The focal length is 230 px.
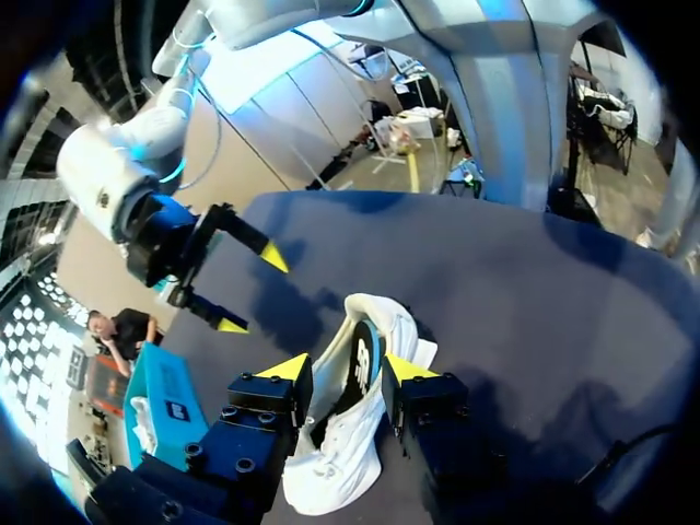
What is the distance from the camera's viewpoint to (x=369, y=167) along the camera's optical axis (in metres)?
2.088

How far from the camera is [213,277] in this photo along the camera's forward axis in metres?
0.695

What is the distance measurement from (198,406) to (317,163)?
237.8 cm

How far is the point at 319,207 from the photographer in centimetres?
56.3

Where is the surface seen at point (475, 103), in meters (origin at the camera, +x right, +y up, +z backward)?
(0.322, 0.418, -0.410)

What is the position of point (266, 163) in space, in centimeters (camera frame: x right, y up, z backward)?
(-75.7, 96.2, -188.7)

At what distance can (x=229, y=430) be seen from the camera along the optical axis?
57mm

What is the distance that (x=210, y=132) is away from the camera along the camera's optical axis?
140.5 centimetres

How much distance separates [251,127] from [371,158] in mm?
1232

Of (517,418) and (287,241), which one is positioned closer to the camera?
(517,418)

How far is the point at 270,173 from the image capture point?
1.948 meters

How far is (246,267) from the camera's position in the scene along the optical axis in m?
0.594

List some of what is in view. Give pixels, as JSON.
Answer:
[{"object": "shoe", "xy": [350, 410]}]

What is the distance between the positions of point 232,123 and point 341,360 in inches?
82.35

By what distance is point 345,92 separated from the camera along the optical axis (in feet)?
6.823

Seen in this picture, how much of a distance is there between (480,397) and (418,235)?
0.843 ft

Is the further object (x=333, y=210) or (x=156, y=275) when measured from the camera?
(x=333, y=210)

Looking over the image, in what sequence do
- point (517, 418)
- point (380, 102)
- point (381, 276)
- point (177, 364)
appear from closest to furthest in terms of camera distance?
point (517, 418) → point (381, 276) → point (177, 364) → point (380, 102)
